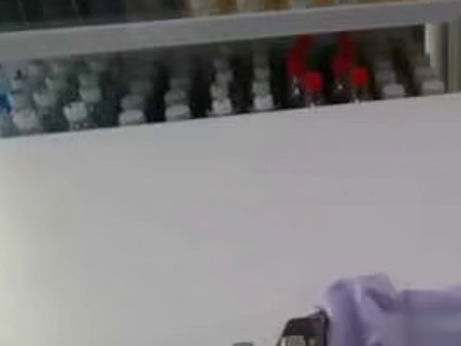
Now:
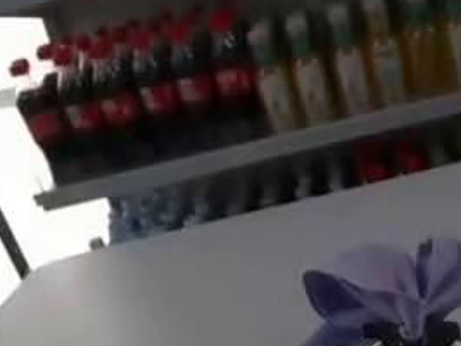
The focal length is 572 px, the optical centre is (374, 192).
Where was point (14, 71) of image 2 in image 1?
out of view
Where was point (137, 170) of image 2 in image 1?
[2, 34]
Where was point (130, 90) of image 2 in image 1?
out of view
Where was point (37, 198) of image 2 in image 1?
out of view
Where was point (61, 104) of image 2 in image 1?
out of view
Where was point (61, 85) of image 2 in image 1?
out of view
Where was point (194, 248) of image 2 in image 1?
[43, 178]
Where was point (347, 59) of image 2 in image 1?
out of view
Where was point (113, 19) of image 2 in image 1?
out of view
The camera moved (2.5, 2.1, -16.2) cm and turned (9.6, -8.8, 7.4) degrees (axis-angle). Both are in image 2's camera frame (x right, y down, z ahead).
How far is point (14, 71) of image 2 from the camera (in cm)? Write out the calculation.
Same point in image 1: out of view, so can't triangulate
Estimated depth: about 101.5 cm
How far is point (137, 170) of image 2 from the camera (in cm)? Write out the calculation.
Same point in image 1: (2, 34)
Lens distortion: too large to triangulate
Estimated depth: about 104.8 cm
